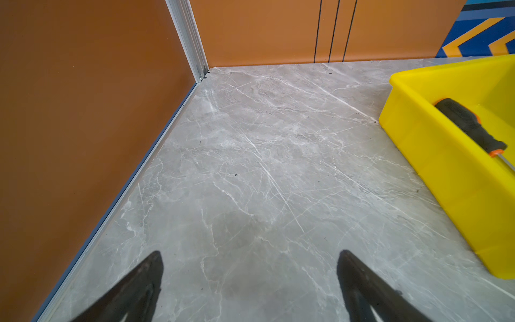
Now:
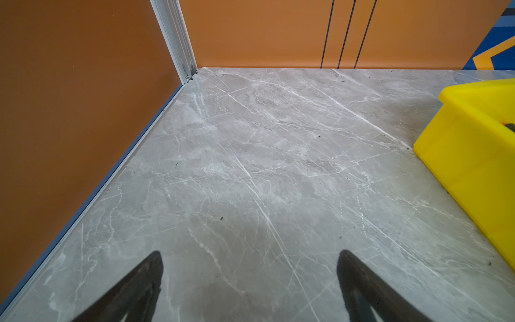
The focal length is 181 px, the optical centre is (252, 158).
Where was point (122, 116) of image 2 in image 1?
[154, 109]
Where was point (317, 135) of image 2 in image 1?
[306, 116]
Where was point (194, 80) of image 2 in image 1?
[207, 78]
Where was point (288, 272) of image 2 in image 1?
[282, 203]
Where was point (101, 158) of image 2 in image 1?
[141, 142]
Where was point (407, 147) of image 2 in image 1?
[374, 121]
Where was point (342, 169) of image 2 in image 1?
[323, 139]
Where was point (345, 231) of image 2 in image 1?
[322, 178]
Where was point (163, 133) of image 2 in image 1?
[187, 121]
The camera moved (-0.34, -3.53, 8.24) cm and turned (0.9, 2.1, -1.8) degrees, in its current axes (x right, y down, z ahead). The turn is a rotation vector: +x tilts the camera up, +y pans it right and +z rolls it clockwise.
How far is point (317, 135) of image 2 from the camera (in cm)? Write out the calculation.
Match in image 1: (306, 116)
Lens distortion: small
Without the rotation = (306, 116) rotated by (-0.9, -2.1, 1.8) degrees = (300, 121)
Disparity in x = 300 - 317 = -17 px
Pixels from centre = 300 - 252 = 48 px
Depth = (focal length × move right - pixels from centre × move ahead) / disparity = (181 × (-0.34) - 48 × 8.24) / (-17) = (-61.54 - 395.52) / (-17) = -457.06 / (-17) = 26.9 cm
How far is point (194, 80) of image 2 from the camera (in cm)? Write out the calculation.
Match in image 1: (207, 78)
Lens distortion: small, but non-square pixels can throw off triangulation
Estimated depth ≈ 41.1 cm
